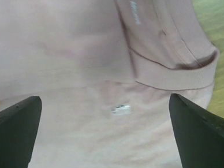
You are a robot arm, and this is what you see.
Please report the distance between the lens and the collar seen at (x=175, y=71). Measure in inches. The camera is 7.8 in from the collar seen at (x=175, y=71).
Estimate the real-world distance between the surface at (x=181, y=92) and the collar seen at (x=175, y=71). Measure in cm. Around 2.2 cm, point to point.
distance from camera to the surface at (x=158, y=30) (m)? 0.182 m.
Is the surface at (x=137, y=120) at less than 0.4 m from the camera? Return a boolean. True
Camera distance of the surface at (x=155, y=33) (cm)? Looks like 18.4 cm.
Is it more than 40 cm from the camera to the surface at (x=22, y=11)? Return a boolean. False
